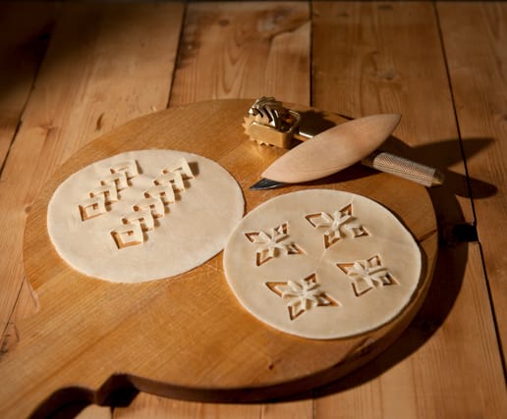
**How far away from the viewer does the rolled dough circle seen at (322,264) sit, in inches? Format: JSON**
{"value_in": 33.8}

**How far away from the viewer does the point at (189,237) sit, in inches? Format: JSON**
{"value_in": 34.8}

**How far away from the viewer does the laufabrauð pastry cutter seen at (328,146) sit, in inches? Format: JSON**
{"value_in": 36.5}

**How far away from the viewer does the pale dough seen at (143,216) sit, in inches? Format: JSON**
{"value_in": 35.4}

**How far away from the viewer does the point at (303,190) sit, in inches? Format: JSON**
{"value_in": 36.2}

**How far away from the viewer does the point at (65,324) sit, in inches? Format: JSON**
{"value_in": 33.0}

